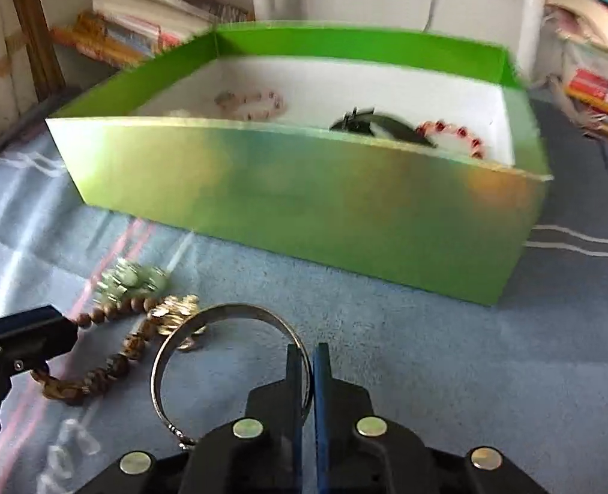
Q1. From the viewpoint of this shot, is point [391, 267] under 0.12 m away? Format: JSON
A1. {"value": false}

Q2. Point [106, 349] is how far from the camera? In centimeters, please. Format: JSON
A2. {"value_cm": 15.6}

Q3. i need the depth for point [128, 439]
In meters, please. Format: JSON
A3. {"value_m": 0.124}

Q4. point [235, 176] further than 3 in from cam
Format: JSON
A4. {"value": true}

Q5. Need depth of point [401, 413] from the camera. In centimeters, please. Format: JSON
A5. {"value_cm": 12.6}

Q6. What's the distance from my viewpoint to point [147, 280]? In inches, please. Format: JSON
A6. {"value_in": 7.0}

